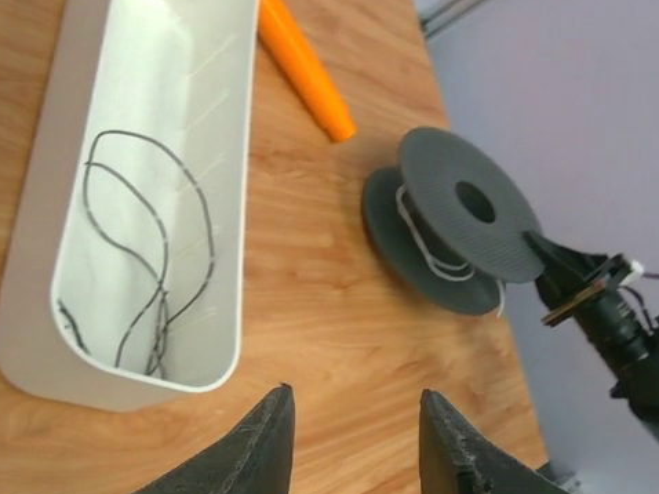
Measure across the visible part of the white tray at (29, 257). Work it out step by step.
Real span ~ 11.9 cm
Opposite edges: (22, 194), (244, 205)
Span in the image = sqrt((244 - 22)**2 + (205 - 194)**2) = 222 px
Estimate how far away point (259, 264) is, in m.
0.474
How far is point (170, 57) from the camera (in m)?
0.453
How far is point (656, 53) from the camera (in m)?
0.768
